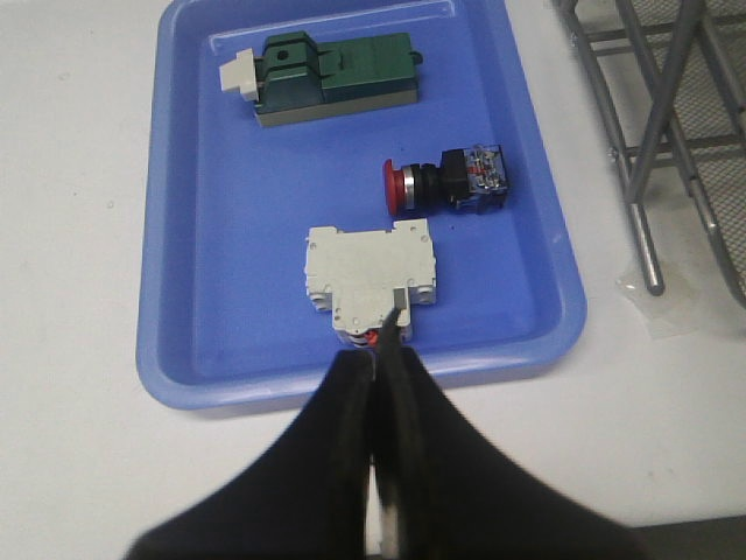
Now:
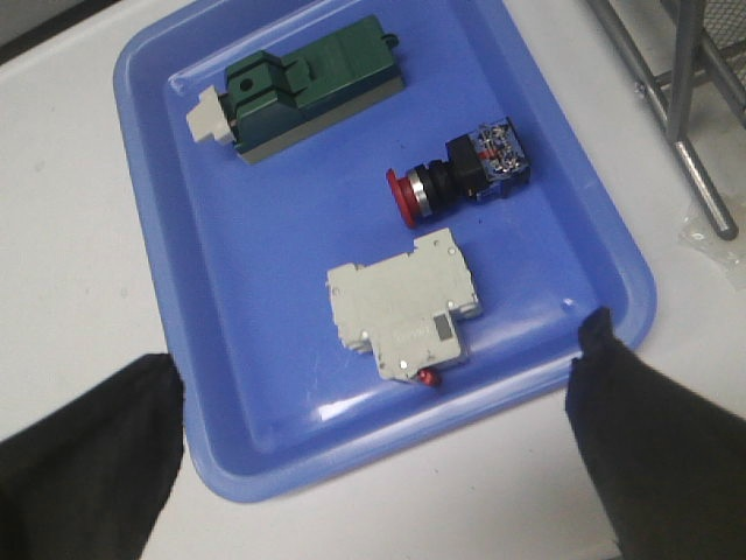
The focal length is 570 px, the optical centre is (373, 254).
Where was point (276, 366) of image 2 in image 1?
[236, 305]
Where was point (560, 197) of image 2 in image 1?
[526, 223]
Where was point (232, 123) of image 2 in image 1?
[260, 84]
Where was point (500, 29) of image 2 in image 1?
[512, 74]
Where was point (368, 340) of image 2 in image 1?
[331, 294]
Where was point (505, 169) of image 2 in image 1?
[486, 186]
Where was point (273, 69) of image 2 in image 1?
[309, 50]
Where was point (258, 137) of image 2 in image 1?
[278, 103]
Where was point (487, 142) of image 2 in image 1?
[477, 161]
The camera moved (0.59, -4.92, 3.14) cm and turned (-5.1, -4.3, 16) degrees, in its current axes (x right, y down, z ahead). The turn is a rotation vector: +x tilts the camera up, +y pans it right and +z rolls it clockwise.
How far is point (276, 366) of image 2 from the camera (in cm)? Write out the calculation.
In image 1: (236, 305)
Lens distortion: small
With the camera's turn undone = (236, 305) rotated by (5.1, 4.3, -16) degrees = (293, 284)
Disparity in y = 284 − 366 = -82 px
Pixels from centre = 284 − 254 = 30 px
Depth = (focal length × move down − pixels from centre × move ahead) ÷ disparity = (570 × (-4.92) − 30 × 3.14) ÷ (-82) = (-2804.4 − 94.2) ÷ (-82) = -2898.6 ÷ (-82) = 35.3 cm
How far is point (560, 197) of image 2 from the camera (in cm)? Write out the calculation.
In image 1: (526, 223)
Lens distortion: small
With the camera's turn undone = (526, 223) rotated by (5.1, 4.3, -16) degrees = (552, 122)
Disparity in y = 122 − 197 = -75 px
Pixels from centre = 122 − 254 = -132 px
Depth = (focal length × move down − pixels from centre × move ahead) ÷ disparity = (570 × (-4.92) − (-132) × 3.14) ÷ (-75) = (-2804.4 − (-414.48)) ÷ (-75) = -2389.92 ÷ (-75) = 31.9 cm
